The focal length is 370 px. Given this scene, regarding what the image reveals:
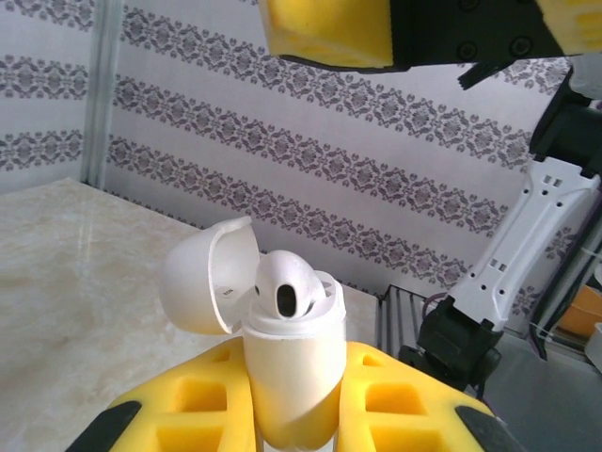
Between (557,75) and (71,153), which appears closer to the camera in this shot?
(557,75)

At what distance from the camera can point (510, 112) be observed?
0.64m

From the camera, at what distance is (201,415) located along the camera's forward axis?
0.199 ft

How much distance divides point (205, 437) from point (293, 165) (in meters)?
0.72

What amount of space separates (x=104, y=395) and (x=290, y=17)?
40.3 cm

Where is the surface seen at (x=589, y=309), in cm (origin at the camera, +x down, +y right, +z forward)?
(16.8, 61.9, 76.9)

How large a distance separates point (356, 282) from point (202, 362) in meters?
0.75

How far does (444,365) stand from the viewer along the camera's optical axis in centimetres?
45.6

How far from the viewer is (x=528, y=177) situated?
0.41 m

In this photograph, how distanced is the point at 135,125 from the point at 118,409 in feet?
2.83

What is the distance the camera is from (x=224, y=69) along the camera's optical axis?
2.412 ft

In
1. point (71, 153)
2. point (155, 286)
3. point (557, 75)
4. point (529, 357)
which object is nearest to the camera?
point (155, 286)

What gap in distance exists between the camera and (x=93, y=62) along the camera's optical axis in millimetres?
767

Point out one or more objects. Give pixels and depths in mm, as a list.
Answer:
- white charging case (293, 372): 68 mm

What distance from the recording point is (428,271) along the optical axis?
76.3cm

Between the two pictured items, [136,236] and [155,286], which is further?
[136,236]

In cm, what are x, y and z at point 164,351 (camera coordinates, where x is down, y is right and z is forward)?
(14.7, -15.6, 44.1)

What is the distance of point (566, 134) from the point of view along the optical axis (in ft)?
1.26
